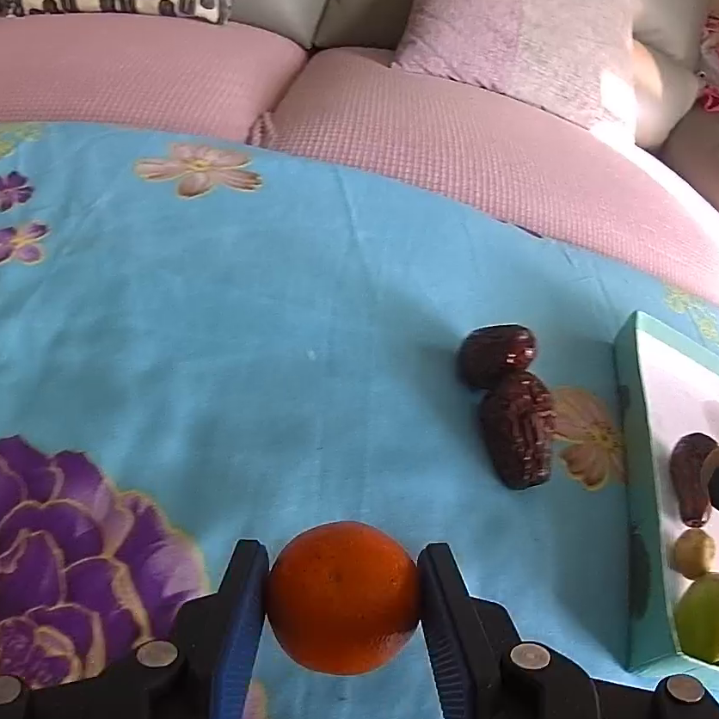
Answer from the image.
[request] Between the wrinkled dark fruit at (x=492, y=351) and the yellow-green fruit at (x=712, y=611), which is at greater depth? Use a full sentence.
[reply] When the wrinkled dark fruit at (x=492, y=351) and the yellow-green fruit at (x=712, y=611) are compared by camera distance, the farther is the wrinkled dark fruit.
[request] For a two-finger grasp, how wide is the wrinkled dark fruit at (x=492, y=351)? Use a full sentence.
[reply] The width of the wrinkled dark fruit at (x=492, y=351) is 2.7 centimetres.
[request] Depth reading at the orange at (x=339, y=588)? Use a full sentence.
[reply] The range from the camera to the orange at (x=339, y=588) is 10.3 centimetres.
